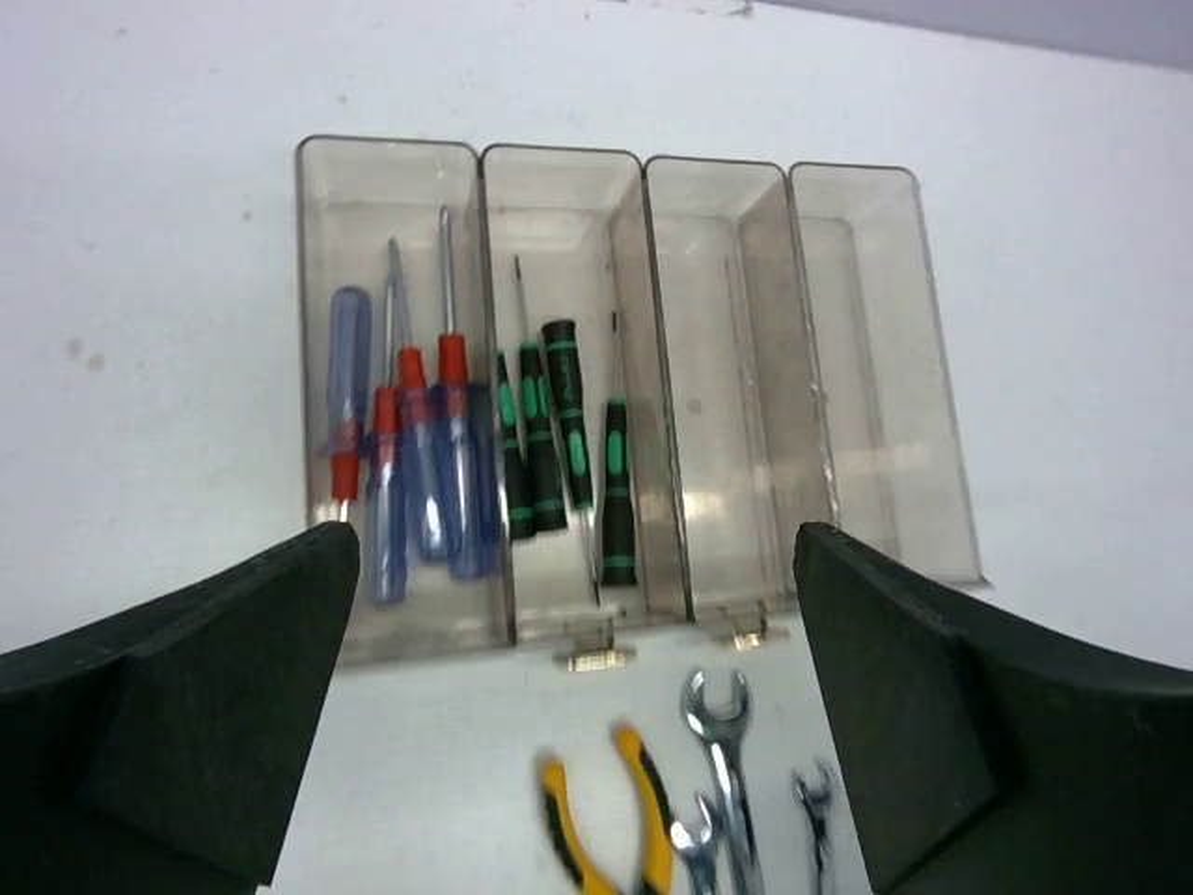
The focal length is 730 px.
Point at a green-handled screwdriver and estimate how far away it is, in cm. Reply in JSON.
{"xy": [616, 498], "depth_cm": 36.0}
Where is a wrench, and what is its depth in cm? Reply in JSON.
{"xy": [698, 847], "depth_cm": 35.6}
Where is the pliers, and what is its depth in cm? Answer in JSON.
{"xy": [657, 849], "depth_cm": 34.6}
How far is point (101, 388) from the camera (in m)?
0.32
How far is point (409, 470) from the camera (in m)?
0.33
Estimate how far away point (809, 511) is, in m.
0.36
